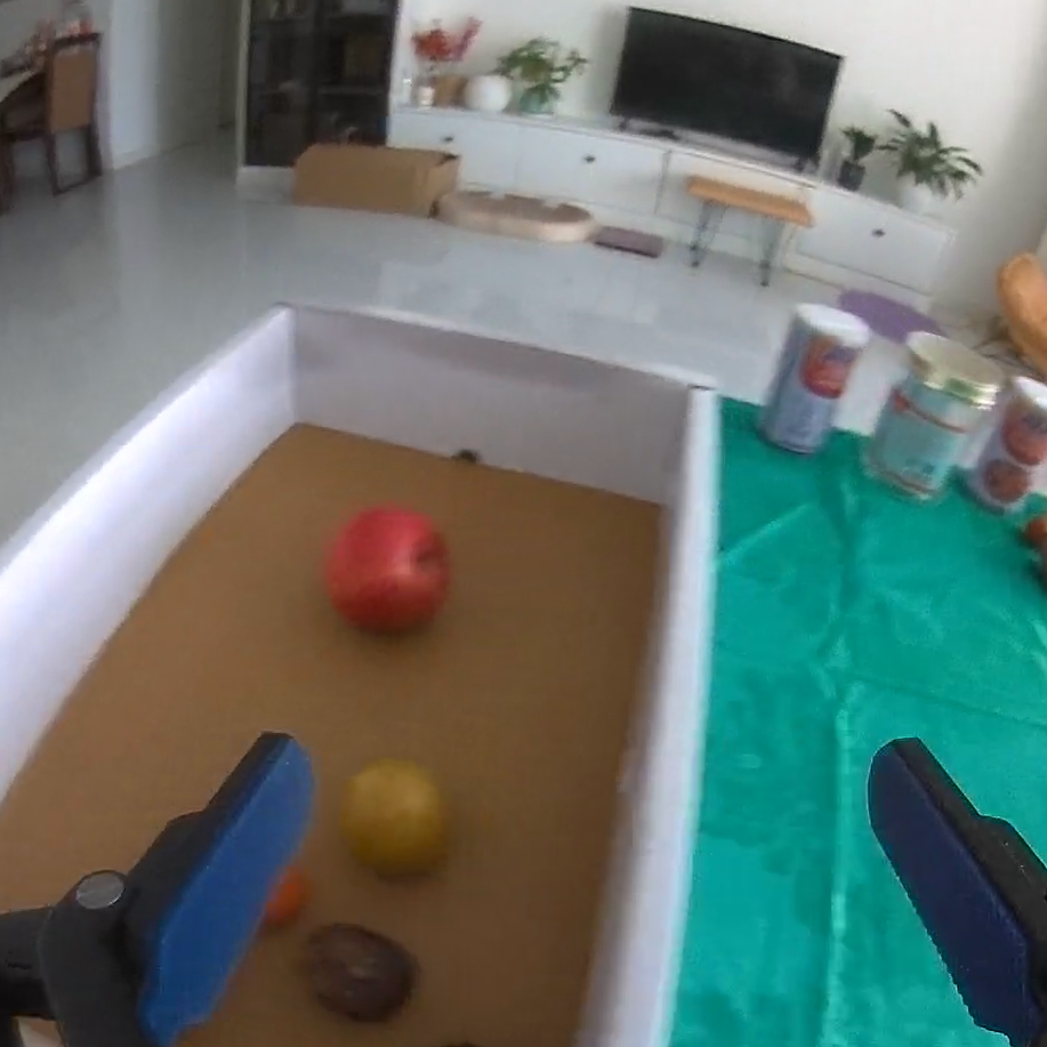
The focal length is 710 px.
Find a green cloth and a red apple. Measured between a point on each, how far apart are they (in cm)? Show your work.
Green cloth: pixel (939, 701), depth ≈ 40.0 cm
Red apple: pixel (387, 568), depth ≈ 34.0 cm
Difference across the image ≈ 33.3 cm
Depth difference = 40.0 - 34.0 = 6.0 cm
Distance = √(difference across the image² + depth difference²) = √(33.3² + 6.0²) = 33.8 cm
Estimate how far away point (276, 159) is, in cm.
273.6
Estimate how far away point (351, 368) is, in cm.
46.8
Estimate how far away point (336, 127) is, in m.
2.642
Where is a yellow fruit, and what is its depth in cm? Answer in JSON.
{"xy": [393, 815], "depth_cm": 25.5}
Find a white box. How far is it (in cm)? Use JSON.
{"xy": [687, 587], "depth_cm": 29.7}
